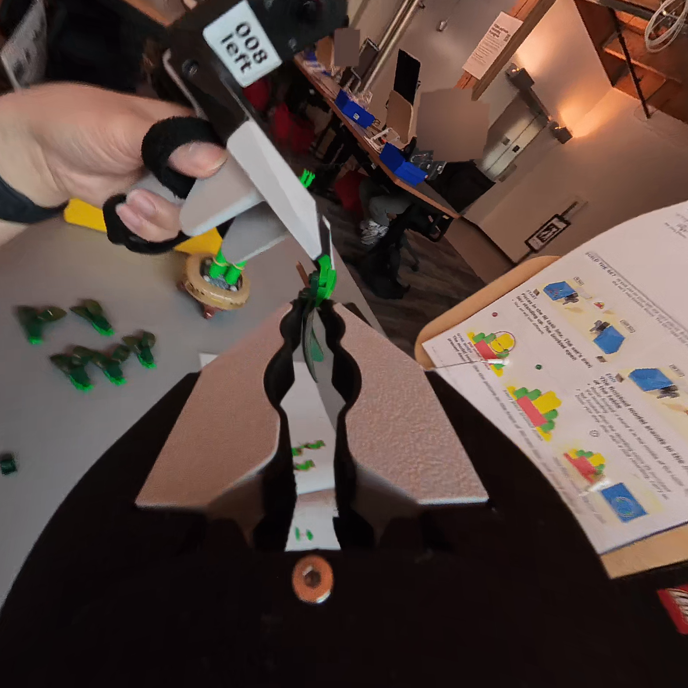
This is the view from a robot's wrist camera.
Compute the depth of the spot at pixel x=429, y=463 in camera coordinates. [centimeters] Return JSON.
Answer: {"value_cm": 7}
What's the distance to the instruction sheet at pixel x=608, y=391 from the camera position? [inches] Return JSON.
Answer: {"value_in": 16}
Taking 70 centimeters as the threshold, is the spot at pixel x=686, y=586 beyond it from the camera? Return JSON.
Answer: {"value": false}
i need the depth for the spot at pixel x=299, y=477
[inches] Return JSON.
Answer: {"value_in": 16}
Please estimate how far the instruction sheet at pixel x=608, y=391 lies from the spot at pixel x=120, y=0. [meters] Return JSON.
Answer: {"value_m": 1.78}
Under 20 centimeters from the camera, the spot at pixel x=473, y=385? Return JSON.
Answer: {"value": false}
